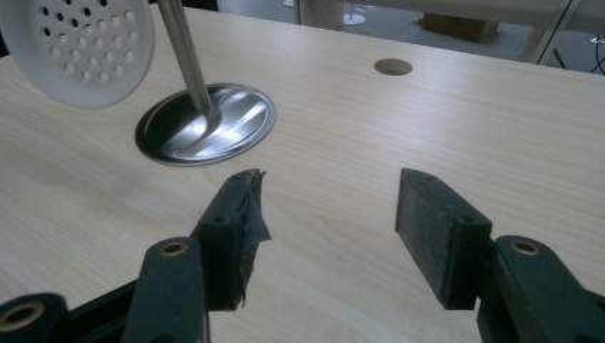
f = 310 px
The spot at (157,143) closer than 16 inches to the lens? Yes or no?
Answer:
yes
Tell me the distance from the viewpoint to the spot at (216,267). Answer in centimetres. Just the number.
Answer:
7.1
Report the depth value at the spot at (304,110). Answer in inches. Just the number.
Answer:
13.5
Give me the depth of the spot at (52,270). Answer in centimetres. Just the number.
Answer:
22.1
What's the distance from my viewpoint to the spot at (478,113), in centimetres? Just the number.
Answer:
32.1
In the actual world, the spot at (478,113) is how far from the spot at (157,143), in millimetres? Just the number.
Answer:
329
